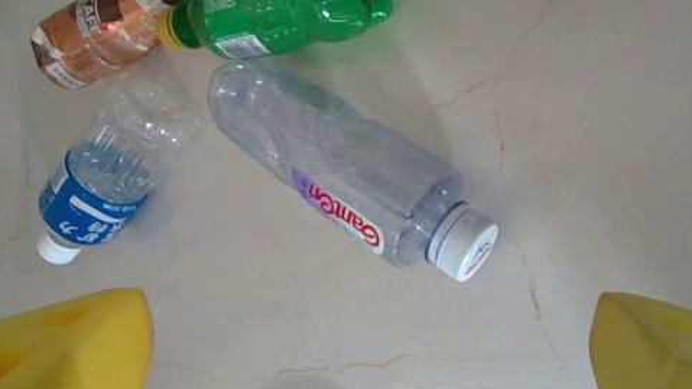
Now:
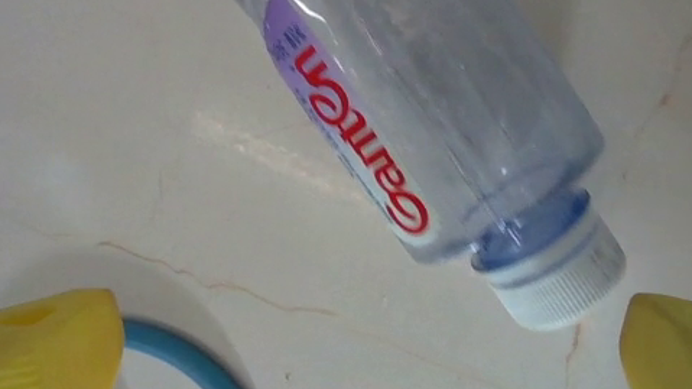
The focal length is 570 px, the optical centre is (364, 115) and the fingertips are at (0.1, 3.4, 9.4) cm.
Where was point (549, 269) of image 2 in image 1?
[444, 237]
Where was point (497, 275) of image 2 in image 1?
[430, 254]
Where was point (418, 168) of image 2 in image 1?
[365, 211]
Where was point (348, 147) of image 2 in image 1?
[340, 220]
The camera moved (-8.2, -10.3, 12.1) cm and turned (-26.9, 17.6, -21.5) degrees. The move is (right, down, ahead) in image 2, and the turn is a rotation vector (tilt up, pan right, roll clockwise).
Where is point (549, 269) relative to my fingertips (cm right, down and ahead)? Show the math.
Match in image 1: (444, 237)
Lens distortion: small
Corrected for the turn = (444, 237) rotated by (26.9, -17.6, 21.5) degrees = (269, -44)
Parallax in y = -44 - 269 = -313 px
Pixels from centre = -44 - 115 = -159 px
Depth = (focal length * move down - pixels from centre * move ahead) / parallax = (570 * (-10.3) - (-159) * 12.1) / (-313) = (-5871 - (-1923.9)) / (-313) = -3947.1 / (-313) = 12.6 cm
Right of the camera = (x - centre x) * depth / focal length = (549 - 364) * 12.6 / 570 = 4.1 cm
Down from the camera = (y - centre y) * depth / focal length = (269 - 115) * 12.6 / 570 = 3.4 cm
Offset = (right, down, depth) - fingertips = (4.1, 3.4, 12.6) - (0.1, 3.4, 9.4) = (4.0, 0.0, 3.2) cm
Would the fingertips close on that exact spot? no
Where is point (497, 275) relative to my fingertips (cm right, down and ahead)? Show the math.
Match in image 1: (430, 254)
Lens distortion: small
Corrected for the turn = (430, 254) rotated by (26.9, -17.6, 21.5) degrees = (249, -34)
Parallax in y = -34 - 275 = -309 px
Pixels from centre = -34 - 115 = -149 px
Depth = (focal length * move down - pixels from centre * move ahead) / parallax = (570 * (-10.3) - (-149) * 12.1) / (-309) = (-5871 - (-1802.9)) / (-309) = -4068.1 / (-309) = 13.2 cm
Right of the camera = (x - centre x) * depth / focal length = (497 - 364) * 13.2 / 570 = 3.1 cm
Down from the camera = (y - centre y) * depth / focal length = (275 - 115) * 13.2 / 570 = 3.7 cm
Offset = (right, down, depth) - fingertips = (3.1, 3.7, 13.2) - (0.1, 3.4, 9.4) = (3.0, 0.3, 3.8) cm
Would the fingertips close on that exact spot? no
